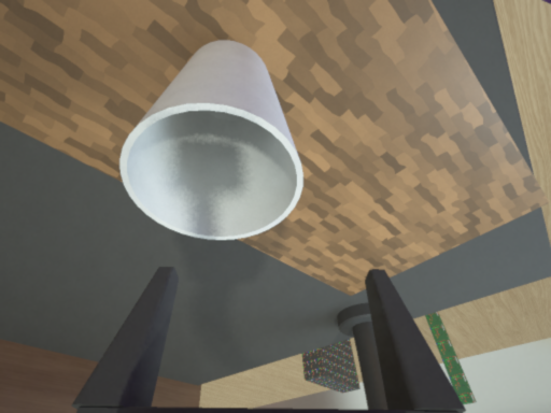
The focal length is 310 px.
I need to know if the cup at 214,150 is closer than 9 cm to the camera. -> No
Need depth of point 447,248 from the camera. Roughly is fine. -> Around 40 cm
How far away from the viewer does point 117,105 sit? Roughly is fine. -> Around 24 cm
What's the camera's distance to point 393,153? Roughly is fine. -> Around 28 cm
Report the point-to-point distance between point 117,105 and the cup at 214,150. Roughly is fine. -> Around 9 cm
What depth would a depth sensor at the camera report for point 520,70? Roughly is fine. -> Around 119 cm
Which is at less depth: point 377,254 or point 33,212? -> Point 33,212
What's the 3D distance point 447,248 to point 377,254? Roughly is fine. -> Around 9 cm
